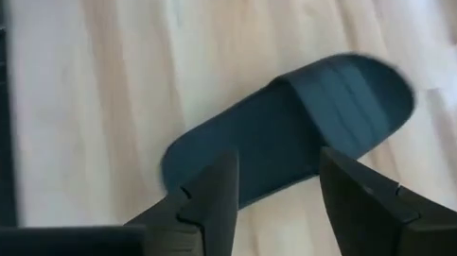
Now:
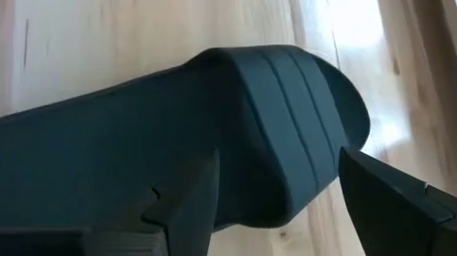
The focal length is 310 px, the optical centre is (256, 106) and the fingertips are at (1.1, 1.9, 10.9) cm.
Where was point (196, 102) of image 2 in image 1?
[274, 107]
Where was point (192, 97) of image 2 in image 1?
[272, 105]
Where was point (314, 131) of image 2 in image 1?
[354, 116]
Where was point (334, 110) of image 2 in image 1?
[372, 99]
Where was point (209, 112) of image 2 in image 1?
[283, 113]
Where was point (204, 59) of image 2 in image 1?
[273, 84]
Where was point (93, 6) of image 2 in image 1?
[209, 58]
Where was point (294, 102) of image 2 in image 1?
[336, 99]
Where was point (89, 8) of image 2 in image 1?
[207, 60]
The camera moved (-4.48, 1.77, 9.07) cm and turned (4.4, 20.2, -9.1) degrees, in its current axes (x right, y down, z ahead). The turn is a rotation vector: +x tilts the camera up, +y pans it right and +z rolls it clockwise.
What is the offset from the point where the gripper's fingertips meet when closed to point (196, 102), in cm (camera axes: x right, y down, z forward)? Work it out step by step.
Match in image 1: (274, 107)
Lens distortion: small
With the camera's turn undone = (274, 107) rotated by (-4.4, -20.2, 9.1) degrees = (160, 126)
Shift in x = 160 − 196 = -36 px
Pixels from centre = 160 − 256 = -96 px
Depth = (focal length × move right − pixels from centre × move ahead) / shift = (310 × (-4.48) − (-96) × 9.07) / (-36) = (-1388.8 − (-870.72)) / (-36) = -518.08 / (-36) = 14.4 cm
Right of the camera = (x − centre x) × depth / focal length = (196 − 256) × 14.4 / 310 = -2.8 cm
Down from the camera = (y − centre y) × depth / focal length = (102 − 106) × 14.4 / 310 = -0.2 cm
From the fingertips = (right, down, depth) − fingertips = (-2.8, -0.2, 14.4) − (1.1, 1.9, 10.9) = (-3.9, -2.1, 3.5) cm
Is that point where the fingertips would close? no
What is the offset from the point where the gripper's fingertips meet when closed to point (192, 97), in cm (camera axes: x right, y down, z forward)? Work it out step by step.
Match in image 1: (272, 105)
Lens distortion: small
With the camera's turn undone = (272, 105) rotated by (-4.4, -20.2, 9.1) degrees = (158, 123)
Shift in x = 158 − 192 = -34 px
Pixels from centre = 158 − 256 = -98 px
Depth = (focal length × move right − pixels from centre × move ahead) / shift = (310 × (-4.48) − (-98) × 9.07) / (-34) = (-1388.8 − (-888.86)) / (-34) = -499.94 / (-34) = 14.7 cm
Right of the camera = (x − centre x) × depth / focal length = (192 − 256) × 14.7 / 310 = -3.0 cm
Down from the camera = (y − centre y) × depth / focal length = (97 − 106) × 14.7 / 310 = -0.4 cm
From the fingertips = (right, down, depth) − fingertips = (-3.0, -0.4, 14.7) − (1.1, 1.9, 10.9) = (-4.1, -2.3, 3.8) cm
Is that point where the fingertips would close? no
